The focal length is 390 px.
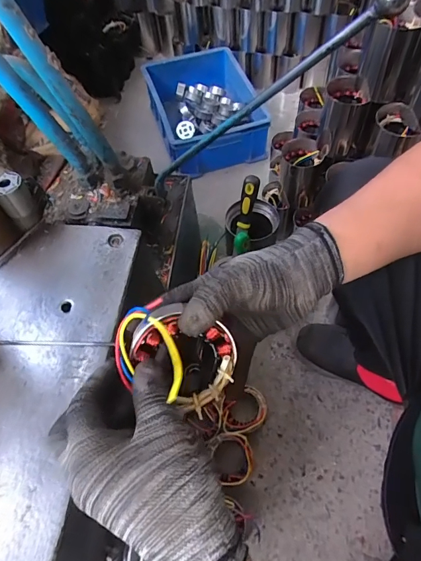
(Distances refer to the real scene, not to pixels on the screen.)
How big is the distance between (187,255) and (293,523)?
0.586m

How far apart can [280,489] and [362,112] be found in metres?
0.725

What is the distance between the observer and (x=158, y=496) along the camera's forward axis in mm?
243

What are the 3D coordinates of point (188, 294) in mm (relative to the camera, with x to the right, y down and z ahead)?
(-18, 12, 345)

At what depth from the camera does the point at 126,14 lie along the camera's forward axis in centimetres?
142.2

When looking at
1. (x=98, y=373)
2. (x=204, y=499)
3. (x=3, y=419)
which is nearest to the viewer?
(x=204, y=499)

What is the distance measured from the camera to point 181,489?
24.4 cm

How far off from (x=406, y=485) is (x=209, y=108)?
3.349 feet

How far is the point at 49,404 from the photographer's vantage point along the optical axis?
40.4 cm

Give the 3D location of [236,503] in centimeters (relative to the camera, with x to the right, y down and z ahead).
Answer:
(4.8, 39.3, 70.3)

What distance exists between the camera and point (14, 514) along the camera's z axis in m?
0.359

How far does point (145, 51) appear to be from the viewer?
1.502 metres

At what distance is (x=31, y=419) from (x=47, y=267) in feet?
0.596

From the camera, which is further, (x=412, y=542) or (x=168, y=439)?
(x=412, y=542)

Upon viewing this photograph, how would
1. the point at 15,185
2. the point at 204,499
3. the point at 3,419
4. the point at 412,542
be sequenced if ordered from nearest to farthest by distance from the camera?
the point at 204,499 < the point at 412,542 < the point at 3,419 < the point at 15,185

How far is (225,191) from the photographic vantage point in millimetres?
1169

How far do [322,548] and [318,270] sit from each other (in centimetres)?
60.2

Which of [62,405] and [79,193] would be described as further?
[79,193]

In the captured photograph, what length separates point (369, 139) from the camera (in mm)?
805

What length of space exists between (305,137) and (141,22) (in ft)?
3.349

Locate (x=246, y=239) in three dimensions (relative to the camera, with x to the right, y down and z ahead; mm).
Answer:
(69, -78, 730)

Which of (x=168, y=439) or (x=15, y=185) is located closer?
(x=168, y=439)

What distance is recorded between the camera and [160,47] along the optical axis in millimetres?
1537
